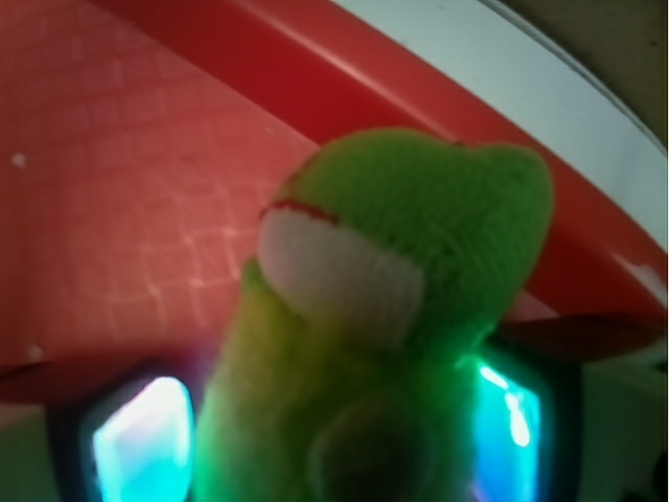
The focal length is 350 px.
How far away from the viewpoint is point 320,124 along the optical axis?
0.216 feet

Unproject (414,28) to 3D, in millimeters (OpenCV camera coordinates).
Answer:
(23, -54, 78)

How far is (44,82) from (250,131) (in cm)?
4.6

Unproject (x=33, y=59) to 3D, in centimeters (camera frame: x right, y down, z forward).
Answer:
(-6.2, -4.3, 6.7)

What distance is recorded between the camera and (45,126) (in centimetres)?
6.7

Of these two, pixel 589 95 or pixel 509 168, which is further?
pixel 589 95

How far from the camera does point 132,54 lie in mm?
69

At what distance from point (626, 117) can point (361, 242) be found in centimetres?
9.0

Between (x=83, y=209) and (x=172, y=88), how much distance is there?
0.03 m

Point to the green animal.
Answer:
[387,314]

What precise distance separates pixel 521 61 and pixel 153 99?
0.284 ft

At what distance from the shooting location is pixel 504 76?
80 mm

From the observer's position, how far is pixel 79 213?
0.218 feet

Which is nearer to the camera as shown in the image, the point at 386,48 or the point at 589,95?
the point at 386,48

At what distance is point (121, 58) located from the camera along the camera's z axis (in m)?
0.07

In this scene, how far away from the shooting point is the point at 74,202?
6.7 cm

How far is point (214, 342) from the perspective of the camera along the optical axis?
0.07m
